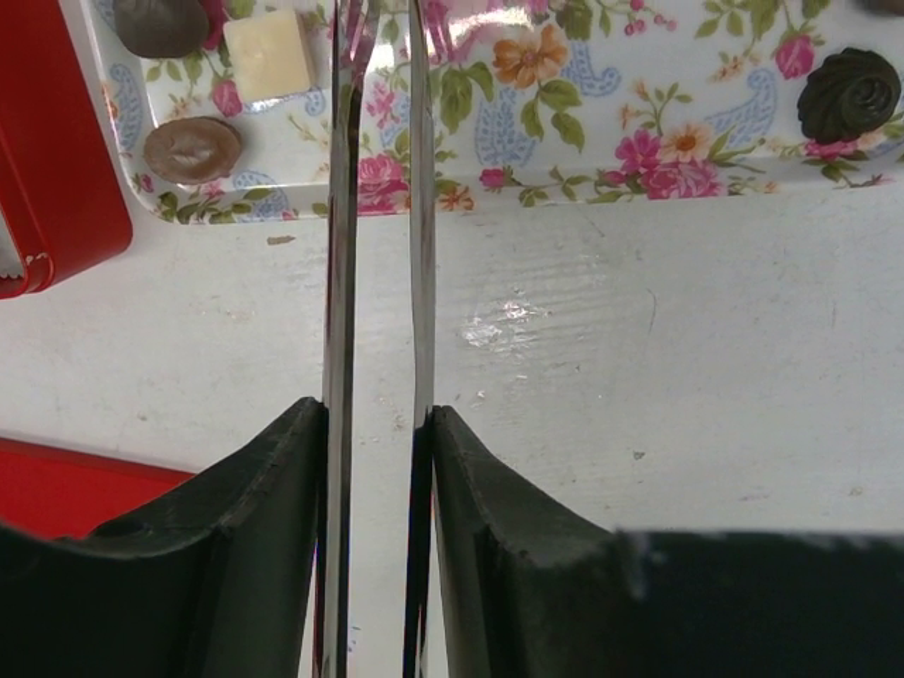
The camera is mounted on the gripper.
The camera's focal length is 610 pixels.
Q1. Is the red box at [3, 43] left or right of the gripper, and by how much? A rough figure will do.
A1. The side-to-side move that centers the gripper on the red box at [3, 43] is 13cm to the left.

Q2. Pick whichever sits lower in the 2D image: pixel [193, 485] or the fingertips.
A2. In the 2D image, pixel [193, 485] appears lower than the fingertips.

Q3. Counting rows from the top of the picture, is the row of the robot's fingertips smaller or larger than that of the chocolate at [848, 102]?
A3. The row number is larger for the robot's fingertips.

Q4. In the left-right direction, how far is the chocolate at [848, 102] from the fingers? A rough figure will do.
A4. Laterally, the chocolate at [848, 102] lies away from the gripper tips by 15cm to the right.

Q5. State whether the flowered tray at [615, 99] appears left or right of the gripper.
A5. Compared with the jaws, the flowered tray at [615, 99] is off to the right.

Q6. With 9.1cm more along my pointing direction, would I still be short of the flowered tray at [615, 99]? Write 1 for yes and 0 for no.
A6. 1

